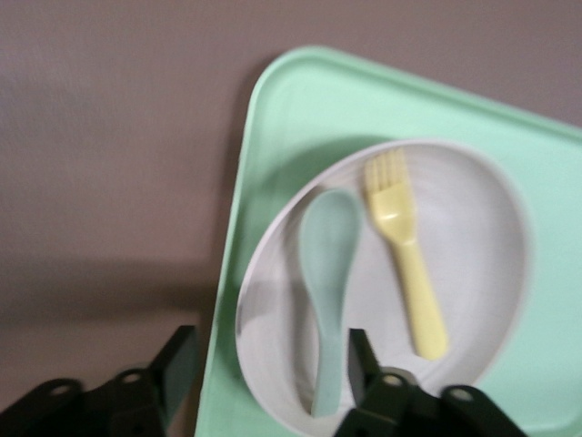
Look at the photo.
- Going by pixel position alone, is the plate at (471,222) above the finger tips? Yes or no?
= Yes
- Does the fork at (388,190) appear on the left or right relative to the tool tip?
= right
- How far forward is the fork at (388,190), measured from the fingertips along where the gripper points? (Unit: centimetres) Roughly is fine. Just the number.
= 4
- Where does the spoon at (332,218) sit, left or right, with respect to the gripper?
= right
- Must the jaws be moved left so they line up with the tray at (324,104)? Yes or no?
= No
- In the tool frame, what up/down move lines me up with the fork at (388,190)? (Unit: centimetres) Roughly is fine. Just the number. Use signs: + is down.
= -8
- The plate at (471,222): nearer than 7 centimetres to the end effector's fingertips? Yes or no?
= No
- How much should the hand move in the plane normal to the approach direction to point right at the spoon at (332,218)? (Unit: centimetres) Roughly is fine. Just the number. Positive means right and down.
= (3, -6)
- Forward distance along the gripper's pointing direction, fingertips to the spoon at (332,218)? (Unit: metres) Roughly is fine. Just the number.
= 0.03
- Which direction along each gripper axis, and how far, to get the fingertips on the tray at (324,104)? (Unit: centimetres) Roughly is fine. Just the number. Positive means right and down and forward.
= (3, -12, 3)
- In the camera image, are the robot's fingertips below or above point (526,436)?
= Above
